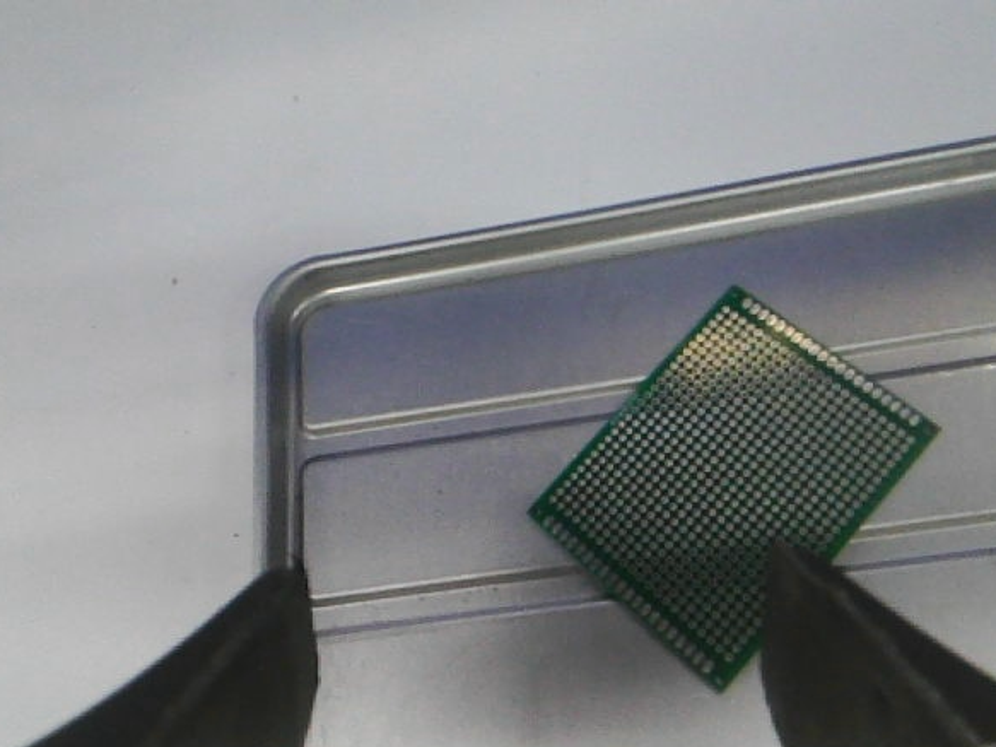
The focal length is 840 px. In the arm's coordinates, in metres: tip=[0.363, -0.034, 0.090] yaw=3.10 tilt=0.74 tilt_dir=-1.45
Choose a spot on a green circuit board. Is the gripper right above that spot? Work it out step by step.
Green circuit board: pixel (732, 481)
Where the gripper would land: (596, 661)
Offset right in the image ≈ 0.034 m
Offset up in the image ≈ 0.040 m
Image right, in the arm's axes = (cos(yaw), sin(yaw)) = (cos(3.10), sin(3.10)) = (-0.999, 0.042)
Image up, in the arm's axes = (-sin(yaw), cos(yaw)) = (-0.042, -0.999)
Move = offset right × image right + offset up × image up = 0.034 × (-0.999, 0.042) + 0.040 × (-0.042, -0.999) = (-0.036, -0.039) m
New position = tip + move = (0.363, -0.034) + (-0.036, -0.039) = (0.327, -0.073) m
Length of the move = √((-0.036)² + (-0.039)²) = 0.053 m
Lined up (within 0.02 m)? 0.053 ≥ 0.02, so no
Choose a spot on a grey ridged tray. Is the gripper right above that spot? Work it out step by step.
Grey ridged tray: pixel (426, 272)
Where the gripper would land: (596, 661)
Offset right in the image ≈ -0.042 m
Offset up in the image ≈ 0.104 m
Image right, in the arm's axes = (cos(yaw), sin(yaw)) = (cos(3.10), sin(3.10)) = (-0.999, 0.042)
Image up, in the arm's axes = (-sin(yaw), cos(yaw)) = (-0.042, -0.999)
Move = offset right × image right + offset up × image up = -0.042 × (-0.999, 0.042) + 0.104 × (-0.042, -0.999) = (0.038, -0.106) m
New position = tip + move = (0.363, -0.034) + (0.038, -0.106) = (0.401, -0.140) m
Length of the move = √(0.038² + (-0.106)²) = 0.113 m
Lined up (within 0.02 m)? 0.113 ≥ 0.02, so no
